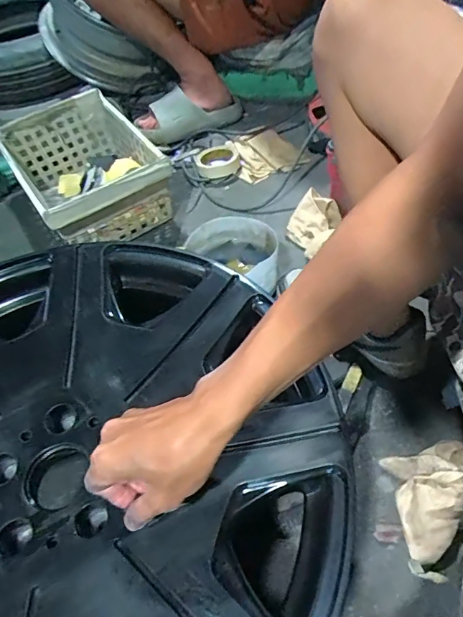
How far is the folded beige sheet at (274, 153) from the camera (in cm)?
99.5
